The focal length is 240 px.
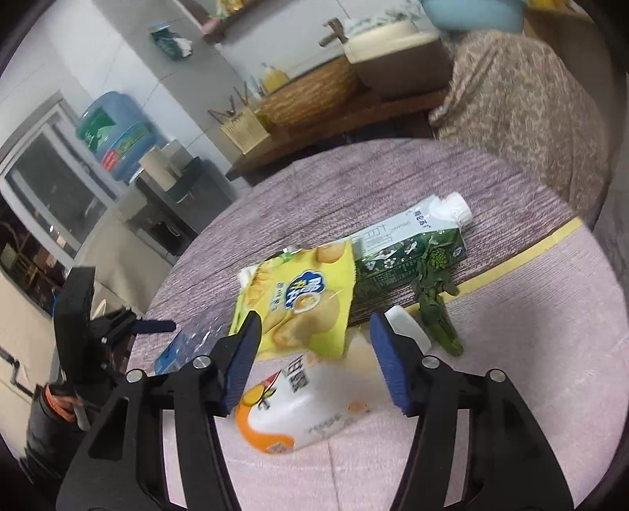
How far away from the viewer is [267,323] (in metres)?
0.171

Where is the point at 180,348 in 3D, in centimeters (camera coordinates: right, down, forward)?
(-13.7, 9.6, 20.4)

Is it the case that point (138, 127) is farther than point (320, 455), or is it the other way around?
point (138, 127)

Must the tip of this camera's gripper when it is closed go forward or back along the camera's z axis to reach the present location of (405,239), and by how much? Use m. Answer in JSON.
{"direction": "forward", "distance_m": 0.038}

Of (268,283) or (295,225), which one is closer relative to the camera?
(268,283)

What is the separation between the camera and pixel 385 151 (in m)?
0.335

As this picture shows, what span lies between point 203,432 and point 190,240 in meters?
0.982

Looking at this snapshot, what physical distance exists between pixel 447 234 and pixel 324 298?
0.097m

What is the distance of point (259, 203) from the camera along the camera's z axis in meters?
0.449

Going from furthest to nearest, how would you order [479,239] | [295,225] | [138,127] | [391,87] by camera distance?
1. [138,127]
2. [391,87]
3. [295,225]
4. [479,239]

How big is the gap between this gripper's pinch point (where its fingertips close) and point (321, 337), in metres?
0.014

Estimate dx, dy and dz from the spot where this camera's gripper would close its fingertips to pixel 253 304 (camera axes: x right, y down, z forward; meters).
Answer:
(-0.054, 0.006, 0.071)

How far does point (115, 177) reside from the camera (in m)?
0.725

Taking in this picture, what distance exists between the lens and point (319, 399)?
118 millimetres

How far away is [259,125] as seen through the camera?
83.0 centimetres

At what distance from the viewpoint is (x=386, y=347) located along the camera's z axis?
9.2 cm

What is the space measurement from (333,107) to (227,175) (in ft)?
1.540

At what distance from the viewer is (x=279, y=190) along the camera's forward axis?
0.438 m

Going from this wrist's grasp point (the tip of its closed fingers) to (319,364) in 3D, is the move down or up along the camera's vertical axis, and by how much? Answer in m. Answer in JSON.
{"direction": "down", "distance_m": 0.027}

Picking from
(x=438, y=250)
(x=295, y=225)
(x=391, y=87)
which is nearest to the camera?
(x=438, y=250)

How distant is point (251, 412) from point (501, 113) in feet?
2.224

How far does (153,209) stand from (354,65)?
83.6 cm

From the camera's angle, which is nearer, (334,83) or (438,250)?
(438,250)

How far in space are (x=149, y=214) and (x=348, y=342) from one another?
0.992m

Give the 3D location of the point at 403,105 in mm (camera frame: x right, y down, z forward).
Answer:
(205, -347, 464)

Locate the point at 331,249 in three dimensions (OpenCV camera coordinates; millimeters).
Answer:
(12, -3, 190)

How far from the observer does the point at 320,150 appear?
2.176ft
